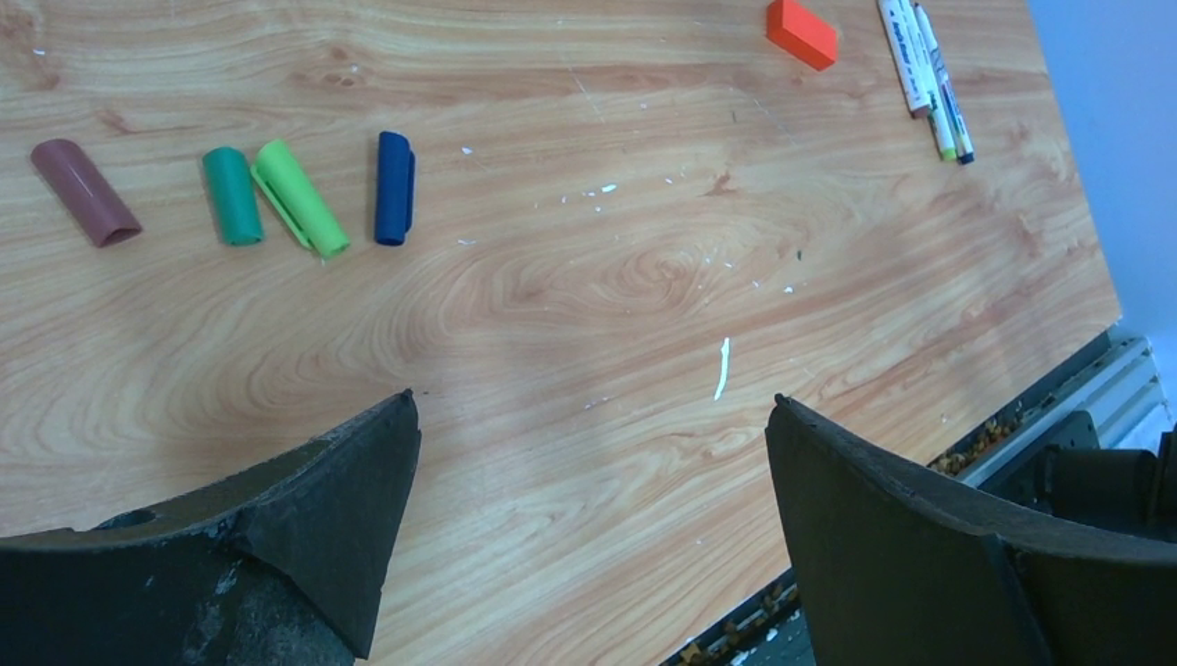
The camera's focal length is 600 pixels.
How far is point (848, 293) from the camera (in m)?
0.372
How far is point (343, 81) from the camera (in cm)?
22.8
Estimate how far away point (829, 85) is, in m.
0.396
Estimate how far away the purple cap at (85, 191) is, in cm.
17.0
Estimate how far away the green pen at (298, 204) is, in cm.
19.4
